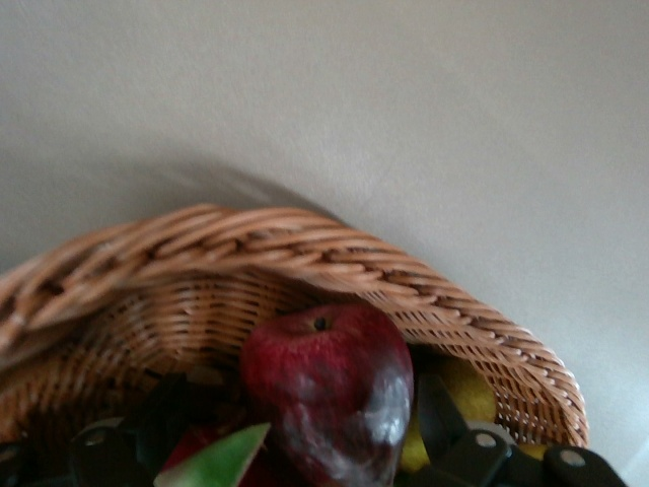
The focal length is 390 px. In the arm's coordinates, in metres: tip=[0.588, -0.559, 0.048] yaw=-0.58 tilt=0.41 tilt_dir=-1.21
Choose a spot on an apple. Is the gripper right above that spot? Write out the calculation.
Apple: at (326, 370)
Where the gripper would land: (303, 396)
Gap right in the picture ≈ 0.006 m
Gap up in the picture ≈ 0.020 m
Picture right, in the arm's axes = (cos(yaw), sin(yaw)) = (cos(-0.58), sin(-0.58)) = (0.836, -0.548)
Picture up, in the arm's axes = (-sin(yaw), cos(yaw)) = (0.548, 0.836)
Move = gap right · picture right + gap up · picture up = 0.006 · (0.836, -0.548) + 0.020 · (0.548, 0.836) = (0.016, 0.013) m
New position = tip + move = (0.588, -0.559) + (0.016, 0.013) = (0.604, -0.546) m
Distance to move = √(0.016² + 0.013²) = 0.021 m
Lined up (within 0.02 m)? 0.021 ≥ 0.02, so no
